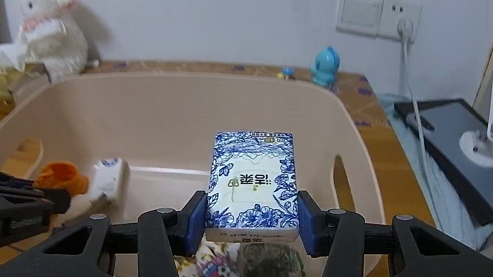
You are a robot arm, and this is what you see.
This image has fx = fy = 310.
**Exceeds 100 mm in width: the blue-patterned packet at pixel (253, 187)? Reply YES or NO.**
NO

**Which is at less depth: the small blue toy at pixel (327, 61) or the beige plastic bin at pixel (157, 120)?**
the beige plastic bin

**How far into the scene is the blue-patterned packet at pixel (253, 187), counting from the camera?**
138 mm

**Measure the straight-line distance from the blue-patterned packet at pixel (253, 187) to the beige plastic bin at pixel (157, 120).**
199 mm

